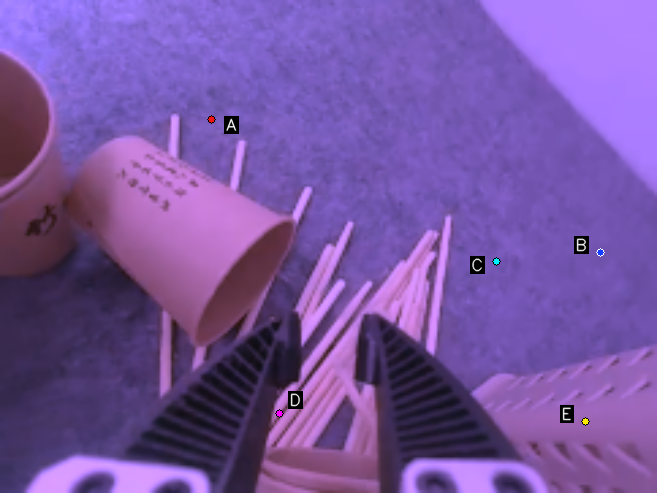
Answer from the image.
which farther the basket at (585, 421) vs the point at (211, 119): point at (211, 119)
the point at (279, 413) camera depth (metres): 0.238
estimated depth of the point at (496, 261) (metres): 0.318
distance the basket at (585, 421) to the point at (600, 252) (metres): 0.220
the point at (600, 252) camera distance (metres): 0.347
